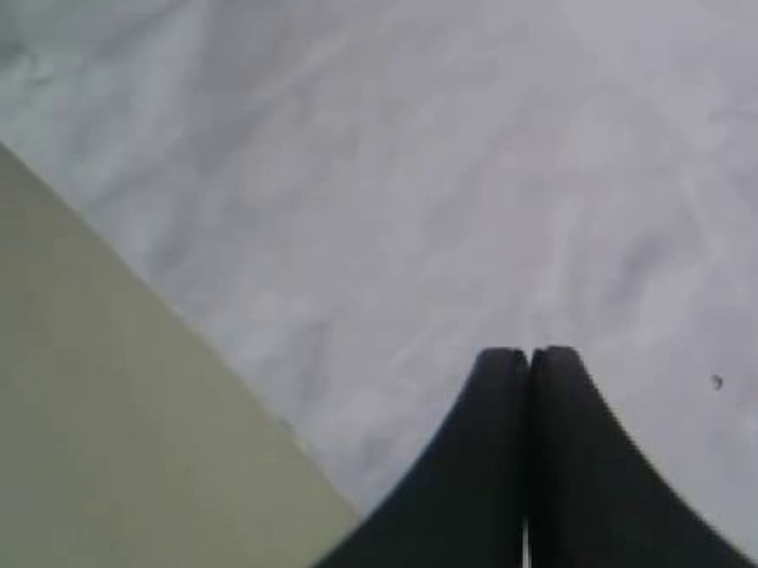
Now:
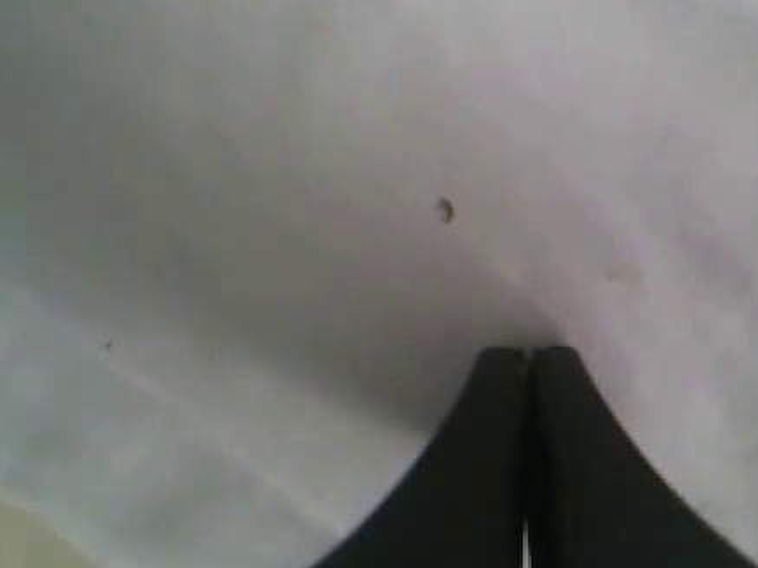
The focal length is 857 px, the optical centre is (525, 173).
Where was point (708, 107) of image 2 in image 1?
[752, 262]
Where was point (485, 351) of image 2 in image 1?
moved
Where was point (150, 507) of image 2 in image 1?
[363, 450]
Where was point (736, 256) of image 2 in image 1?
[756, 348]
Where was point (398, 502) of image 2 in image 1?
on the gripper
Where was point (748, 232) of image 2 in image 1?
out of view
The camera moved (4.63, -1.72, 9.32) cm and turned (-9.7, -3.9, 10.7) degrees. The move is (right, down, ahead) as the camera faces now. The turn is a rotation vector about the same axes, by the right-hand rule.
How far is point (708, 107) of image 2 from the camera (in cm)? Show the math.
Same point in image 1: (752, 262)
Lens distortion: small
Corrected for the turn = (752, 262) rotated by (9.7, 3.9, -10.7) degrees = (815, 67)
Disparity in x = 815 - 708 = 107 px
Pixels from centre = 815 - 525 = 290 px
Depth = (focal length * move right - pixels from centre * move ahead) / disparity = (857 * 4.63 - 290 * 9.32) / 107 = (3967.91 - 2702.8) / 107 = 1265.11 / 107 = 11.8 cm
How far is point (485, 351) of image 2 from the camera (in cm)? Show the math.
Same point in image 1: it moved, so can't triangulate
Depth ~ 11.4 cm
